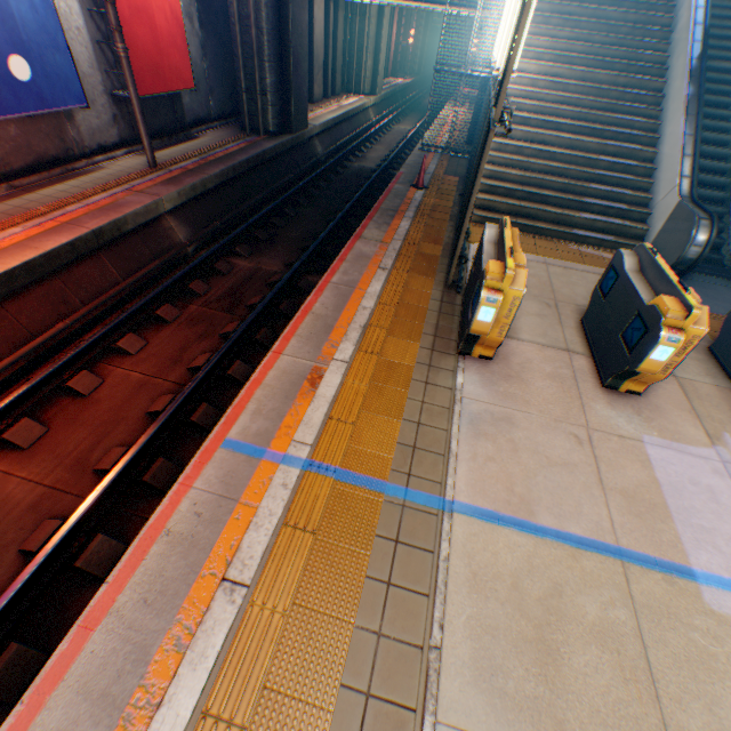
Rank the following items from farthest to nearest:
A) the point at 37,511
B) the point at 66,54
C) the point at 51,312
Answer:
the point at 66,54, the point at 51,312, the point at 37,511

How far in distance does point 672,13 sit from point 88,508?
55.6 feet

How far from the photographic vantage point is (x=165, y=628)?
8.57 feet

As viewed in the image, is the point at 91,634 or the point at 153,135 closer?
the point at 91,634

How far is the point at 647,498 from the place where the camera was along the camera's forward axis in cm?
375

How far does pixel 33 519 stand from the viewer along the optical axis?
420 centimetres

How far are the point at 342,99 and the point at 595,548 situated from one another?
25479 millimetres

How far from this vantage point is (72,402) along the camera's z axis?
5.44 meters

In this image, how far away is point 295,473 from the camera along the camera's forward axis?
3.59 m

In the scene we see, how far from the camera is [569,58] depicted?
9.71m

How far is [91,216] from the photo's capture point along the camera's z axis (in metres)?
7.27

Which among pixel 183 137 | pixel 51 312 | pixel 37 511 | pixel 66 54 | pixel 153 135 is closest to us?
pixel 37 511

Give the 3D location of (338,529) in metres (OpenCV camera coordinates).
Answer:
(-0.24, 1.45, 3.23)

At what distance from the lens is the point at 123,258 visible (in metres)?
7.57

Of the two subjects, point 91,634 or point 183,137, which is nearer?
point 91,634

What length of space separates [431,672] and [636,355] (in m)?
4.00

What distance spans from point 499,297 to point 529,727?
368 centimetres

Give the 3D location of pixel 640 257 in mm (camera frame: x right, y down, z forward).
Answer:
(3884, -1526, 5168)

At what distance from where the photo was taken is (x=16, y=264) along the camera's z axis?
19.0 ft

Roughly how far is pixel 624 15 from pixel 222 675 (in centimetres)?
1590

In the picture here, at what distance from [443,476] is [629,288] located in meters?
3.65

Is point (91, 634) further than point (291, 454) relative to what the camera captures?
No

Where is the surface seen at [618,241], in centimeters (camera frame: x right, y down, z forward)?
(582, -285, 841)
